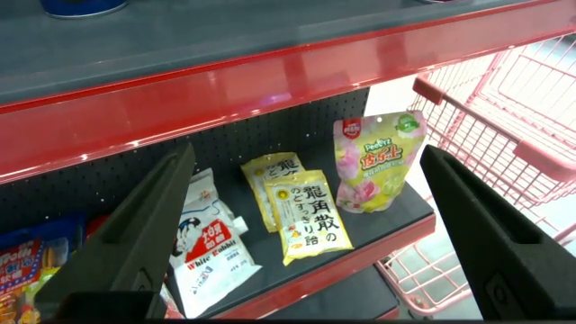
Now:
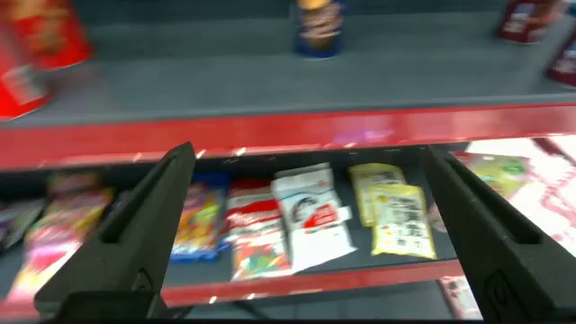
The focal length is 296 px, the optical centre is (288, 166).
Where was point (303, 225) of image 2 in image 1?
[188, 257]
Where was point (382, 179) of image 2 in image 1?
[279, 171]
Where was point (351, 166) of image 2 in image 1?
[243, 164]
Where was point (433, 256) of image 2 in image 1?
[350, 244]
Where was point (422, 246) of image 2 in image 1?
[336, 237]
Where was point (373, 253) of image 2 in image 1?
[285, 263]
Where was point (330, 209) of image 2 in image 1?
[221, 224]
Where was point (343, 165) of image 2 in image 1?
[232, 165]
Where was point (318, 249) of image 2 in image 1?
[213, 282]
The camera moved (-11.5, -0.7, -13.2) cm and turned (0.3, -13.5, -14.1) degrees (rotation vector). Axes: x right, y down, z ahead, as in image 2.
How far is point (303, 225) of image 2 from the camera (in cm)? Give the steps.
Same point in image 1: (188, 257)
Lens distortion: small
Without the rotation = (188, 257) rotated by (-0.3, 13.5, 14.1) degrees = (243, 236)
Shift in x = 243 - 303 = -60 px
Pixels from centre = 243 - 288 = -45 px
Depth = (focal length * move right - pixels from centre * move ahead) / shift = (296 * (-11.5) - (-45) * (-13.2)) / (-60) = (-3404 - 594) / (-60) = -3998 / (-60) = 66.6 cm
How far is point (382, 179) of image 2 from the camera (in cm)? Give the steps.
Same point in image 1: (279, 171)
Lens distortion: small
Without the rotation = (279, 171) rotated by (-0.3, 13.5, 14.1) degrees = (348, 179)
Shift in x = 348 - 382 = -34 px
Pixels from centre = 348 - 288 = 60 px
Depth = (focal length * move right - pixels from centre * move ahead) / shift = (296 * (-11.5) - 60 * (-13.2)) / (-34) = (-3404 - (-792)) / (-34) = -2612 / (-34) = 76.8 cm
